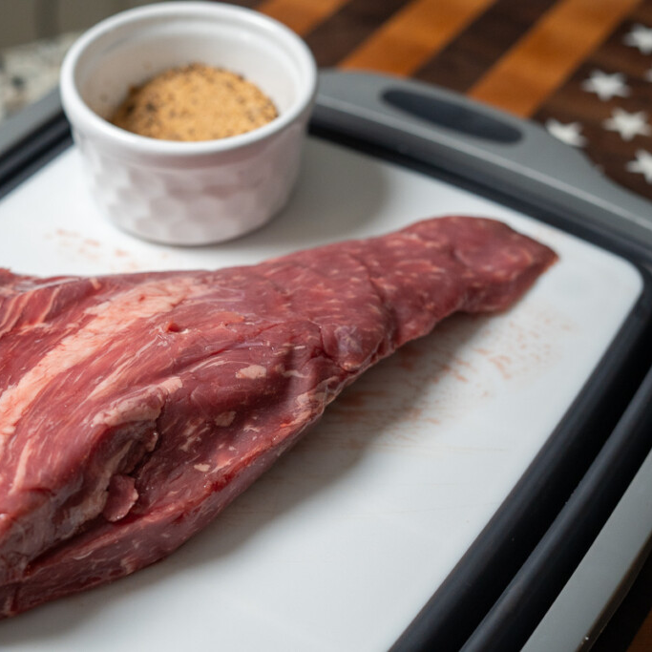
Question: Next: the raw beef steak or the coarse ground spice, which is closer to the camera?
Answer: The raw beef steak

